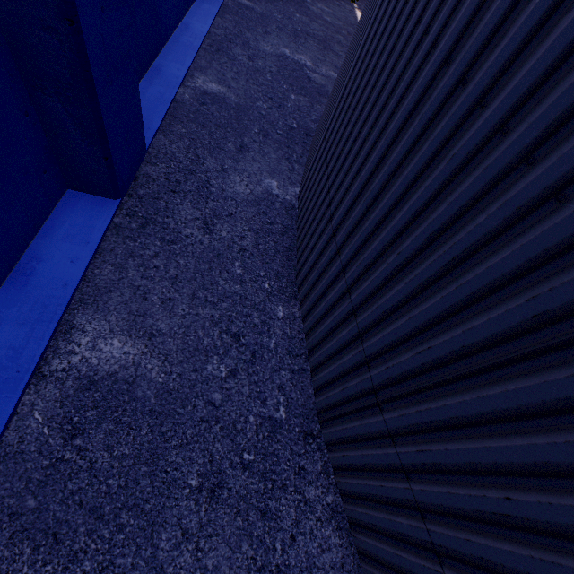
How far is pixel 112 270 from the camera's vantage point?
2748 mm

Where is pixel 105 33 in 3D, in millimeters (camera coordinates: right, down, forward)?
(-1400, -1954, 2213)

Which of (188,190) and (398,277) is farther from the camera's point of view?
(188,190)

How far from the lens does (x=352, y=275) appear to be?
2.16m

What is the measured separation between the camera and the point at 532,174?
3.36ft

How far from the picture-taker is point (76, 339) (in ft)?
7.75

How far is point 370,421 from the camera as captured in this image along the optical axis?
188 cm

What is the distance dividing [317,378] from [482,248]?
6.12 feet

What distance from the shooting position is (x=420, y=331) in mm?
1491

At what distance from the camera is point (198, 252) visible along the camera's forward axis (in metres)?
3.13

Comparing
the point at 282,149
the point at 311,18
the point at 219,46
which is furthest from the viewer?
the point at 311,18

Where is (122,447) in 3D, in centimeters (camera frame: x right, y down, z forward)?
(-120, 117, 209)

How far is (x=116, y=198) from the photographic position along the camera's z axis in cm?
310

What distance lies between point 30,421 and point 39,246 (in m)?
1.52

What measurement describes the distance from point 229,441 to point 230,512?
46cm

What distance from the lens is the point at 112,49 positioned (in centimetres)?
236

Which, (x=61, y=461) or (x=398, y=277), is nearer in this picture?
(x=398, y=277)

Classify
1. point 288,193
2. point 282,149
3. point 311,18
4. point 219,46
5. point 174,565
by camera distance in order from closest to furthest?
point 174,565 → point 288,193 → point 282,149 → point 219,46 → point 311,18

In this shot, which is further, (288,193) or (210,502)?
(288,193)

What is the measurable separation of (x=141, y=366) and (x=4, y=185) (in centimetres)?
173

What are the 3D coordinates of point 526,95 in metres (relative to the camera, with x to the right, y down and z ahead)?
(0.88, -0.70, 1.05)

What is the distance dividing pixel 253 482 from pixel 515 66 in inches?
112

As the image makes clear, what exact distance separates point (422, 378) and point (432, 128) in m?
1.28
